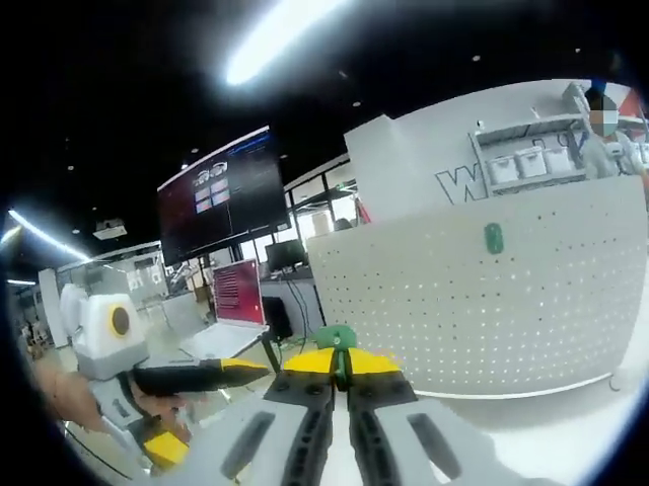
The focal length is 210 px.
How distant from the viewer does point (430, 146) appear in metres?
2.41

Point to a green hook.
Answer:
(335,337)

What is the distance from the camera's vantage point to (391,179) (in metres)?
2.69

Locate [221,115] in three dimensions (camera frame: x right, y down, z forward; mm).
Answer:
(-1337, -1533, 1851)

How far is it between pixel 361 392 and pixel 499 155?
2810 mm

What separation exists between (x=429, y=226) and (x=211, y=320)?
4.46 meters

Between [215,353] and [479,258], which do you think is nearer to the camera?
[479,258]

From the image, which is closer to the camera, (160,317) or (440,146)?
(440,146)

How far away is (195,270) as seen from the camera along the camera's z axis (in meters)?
3.84

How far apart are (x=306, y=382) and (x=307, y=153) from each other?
3877 mm

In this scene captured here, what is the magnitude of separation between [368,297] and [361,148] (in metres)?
2.90

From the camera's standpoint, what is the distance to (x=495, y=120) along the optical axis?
1764 mm

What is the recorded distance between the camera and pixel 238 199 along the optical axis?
62.3cm

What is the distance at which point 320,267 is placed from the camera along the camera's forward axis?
464 mm

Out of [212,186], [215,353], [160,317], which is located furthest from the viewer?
[160,317]

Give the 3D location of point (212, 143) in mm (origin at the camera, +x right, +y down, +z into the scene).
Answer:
(-1698, -1434, 2289)

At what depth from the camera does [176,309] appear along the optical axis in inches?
123.92

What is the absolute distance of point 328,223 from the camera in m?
4.42
